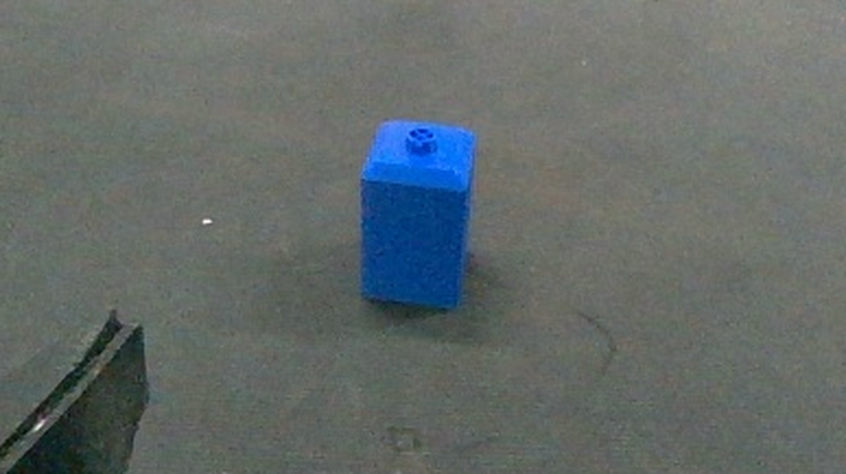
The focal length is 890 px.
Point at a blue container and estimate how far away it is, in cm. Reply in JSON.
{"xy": [416, 175], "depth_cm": 36.9}
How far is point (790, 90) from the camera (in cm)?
60.5
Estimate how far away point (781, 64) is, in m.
0.644
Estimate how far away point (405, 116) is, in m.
0.548
